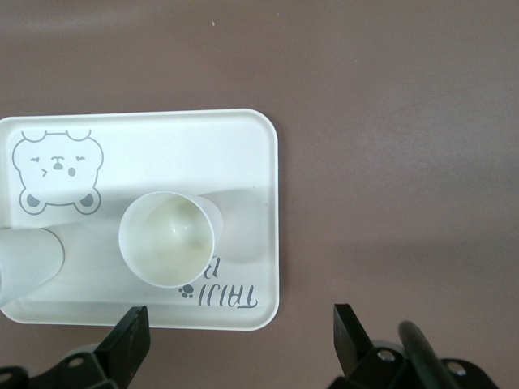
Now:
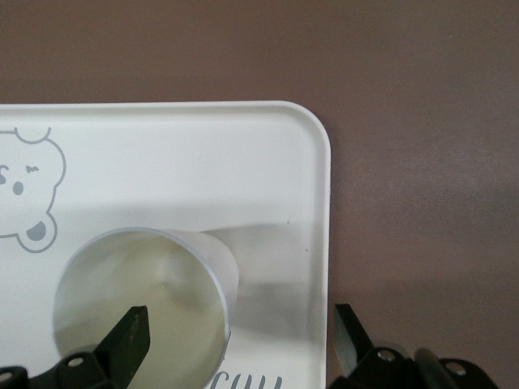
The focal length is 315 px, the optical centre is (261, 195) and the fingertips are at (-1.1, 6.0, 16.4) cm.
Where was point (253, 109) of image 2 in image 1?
[227, 114]
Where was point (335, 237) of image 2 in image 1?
[284, 195]
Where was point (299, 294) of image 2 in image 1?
[262, 233]
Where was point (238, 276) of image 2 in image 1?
[222, 223]
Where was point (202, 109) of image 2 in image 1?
[193, 115]
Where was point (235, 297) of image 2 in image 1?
[221, 236]
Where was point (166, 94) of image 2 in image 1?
[169, 105]
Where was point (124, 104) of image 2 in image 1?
[141, 113]
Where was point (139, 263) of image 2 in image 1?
[159, 216]
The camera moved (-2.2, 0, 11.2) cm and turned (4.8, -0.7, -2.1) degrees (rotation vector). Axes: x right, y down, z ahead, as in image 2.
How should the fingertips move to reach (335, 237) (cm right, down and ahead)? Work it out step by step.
Match in image 1: (284, 195)
Lens distortion: small
Corrected for the turn = (284, 195) rotated by (-4.8, 0.7, 2.1) degrees = (287, 222)
Disparity in x = 287 - 335 = -48 px
Pixels from centre = 287 - 261 = 26 px
Depth = (focal length · move right - pixels from centre · move ahead) / disparity = (315 · (-2.2) - 26 · 11.2) / (-48) = (-693 - 291.2) / (-48) = -984.2 / (-48) = 20.5 cm
Right of the camera = (x - centre x) · depth / focal length = (335 - 261) · 20.5 / 315 = 4.8 cm
Down from the camera = (y - centre y) · depth / focal length = (237 - 195) · 20.5 / 315 = 2.7 cm
Offset = (right, down, depth) - fingertips = (4.8, 2.7, 20.5) - (-1.1, 6.0, 16.4) = (5.9, -3.3, 4.1) cm
Between the fingers? no
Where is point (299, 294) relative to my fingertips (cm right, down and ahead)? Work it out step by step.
Match in image 1: (262, 233)
Lens distortion: small
Corrected for the turn = (262, 233) rotated by (-4.8, 0.7, 2.1) degrees = (264, 260)
Disparity in x = 264 - 299 = -35 px
Pixels from centre = 264 - 261 = 3 px
Depth = (focal length · move right - pixels from centre · move ahead) / disparity = (315 · (-2.2) - 3 · 11.2) / (-35) = (-693 - 33.6) / (-35) = -726.6 / (-35) = 20.8 cm
Right of the camera = (x - centre x) · depth / focal length = (299 - 261) · 20.8 / 315 = 2.5 cm
Down from the camera = (y - centre y) · depth / focal length = (294 - 195) · 20.8 / 315 = 6.5 cm
Offset = (right, down, depth) - fingertips = (2.5, 6.5, 20.8) - (-1.1, 6.0, 16.4) = (3.6, 0.5, 4.4) cm
Between the fingers? no
